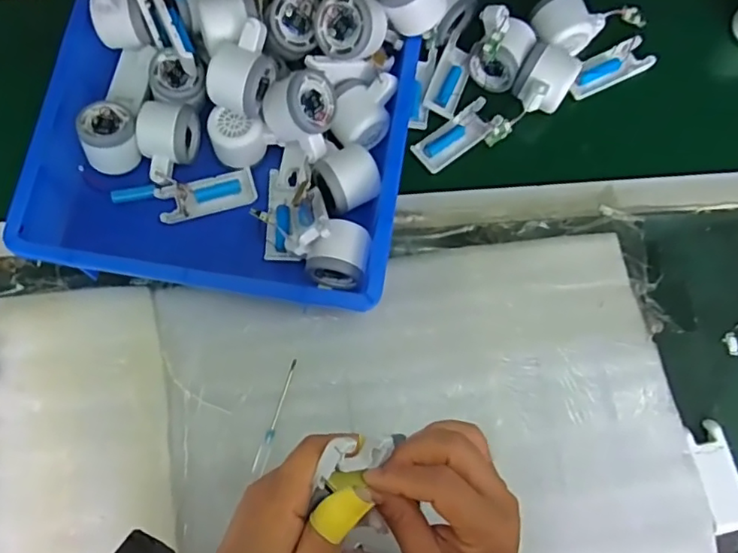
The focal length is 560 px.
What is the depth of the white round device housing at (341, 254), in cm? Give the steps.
Endpoints: (337, 218), (337, 289)
True size ≈ 7.1 cm
Apparent size = 289 − 218 = 71 px
Depth = focal length × true size ÷ apparent size = 560 × 7.1 ÷ 71 = 56.0 cm
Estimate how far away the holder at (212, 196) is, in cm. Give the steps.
Endpoints: (160, 214), (256, 191)
True size ≈ 10.7 cm
Apparent size = √((256 − 160)² + (214 − 191)²) = 99 px
Depth = focal length × true size ÷ apparent size = 560 × 10.7 ÷ 99 = 60.5 cm
